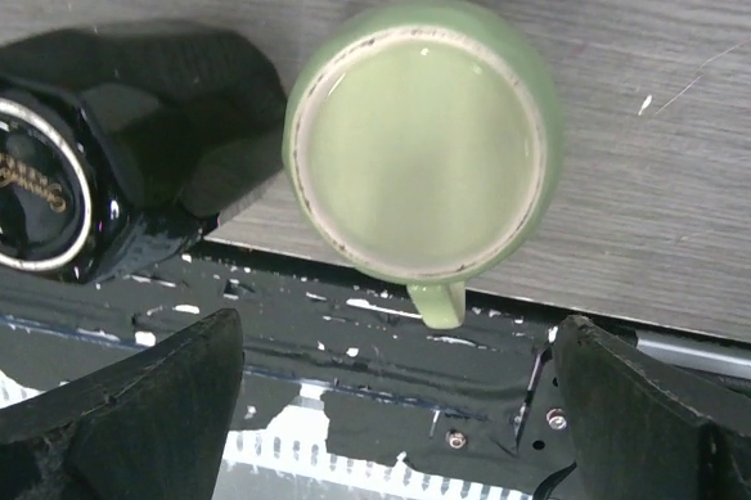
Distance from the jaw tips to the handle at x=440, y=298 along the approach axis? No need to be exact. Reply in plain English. The approach depth from the fingertips to the handle at x=440, y=298 is about 0.03 meters.
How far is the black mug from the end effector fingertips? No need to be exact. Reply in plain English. The black mug lies roughly 0.09 meters from the fingertips.
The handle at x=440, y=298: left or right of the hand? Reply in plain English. Aligning the TCP with the handle at x=440, y=298 requires a shift to the right.
